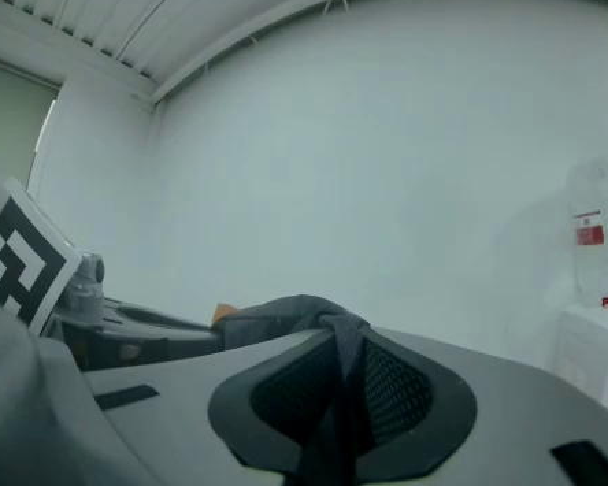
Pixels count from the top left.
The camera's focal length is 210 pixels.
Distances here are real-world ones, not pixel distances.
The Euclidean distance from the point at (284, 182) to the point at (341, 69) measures 0.682 metres.
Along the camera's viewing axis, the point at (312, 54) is 0.960 metres out.
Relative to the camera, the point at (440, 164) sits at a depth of 0.632 metres.
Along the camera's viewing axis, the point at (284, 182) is 0.985 metres out.
